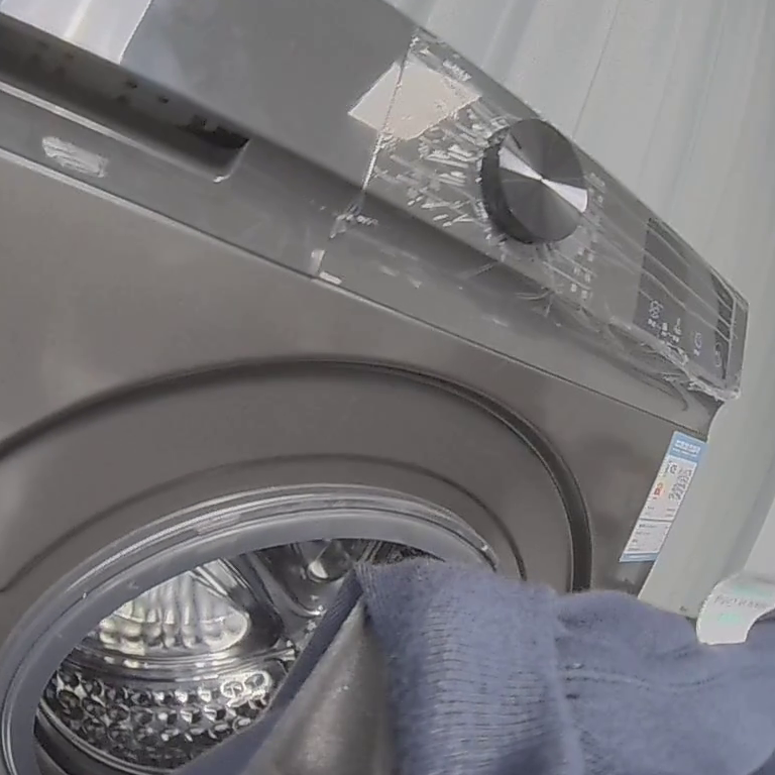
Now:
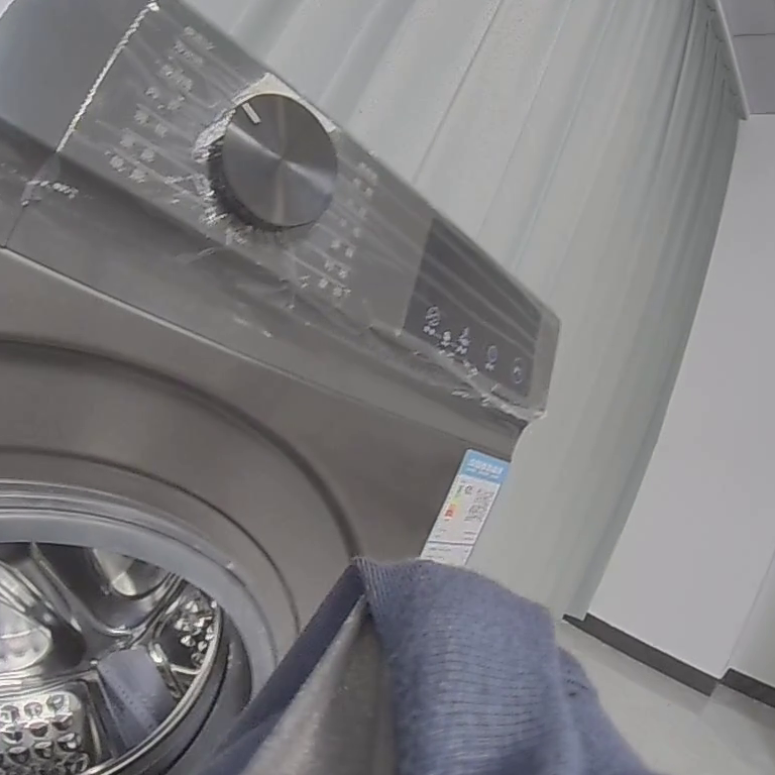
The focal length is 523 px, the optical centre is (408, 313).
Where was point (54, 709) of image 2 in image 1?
[253, 688]
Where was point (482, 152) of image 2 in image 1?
[624, 131]
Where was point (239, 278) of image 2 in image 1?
[510, 288]
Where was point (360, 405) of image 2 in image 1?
[595, 395]
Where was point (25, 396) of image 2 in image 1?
[324, 409]
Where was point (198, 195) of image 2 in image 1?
[476, 217]
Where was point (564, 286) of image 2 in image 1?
[711, 259]
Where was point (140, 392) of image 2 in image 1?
[421, 397]
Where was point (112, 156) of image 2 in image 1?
[407, 188]
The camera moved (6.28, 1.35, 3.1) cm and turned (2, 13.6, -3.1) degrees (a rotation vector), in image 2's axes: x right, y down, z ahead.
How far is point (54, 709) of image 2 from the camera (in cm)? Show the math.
Match in image 1: (253, 688)
Lens distortion: too large to triangulate
Depth by eye ≈ 41.2 cm
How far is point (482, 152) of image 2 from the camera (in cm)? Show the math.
Match in image 1: (624, 131)
Lens distortion: too large to triangulate
Depth by eye ≈ 110.4 cm
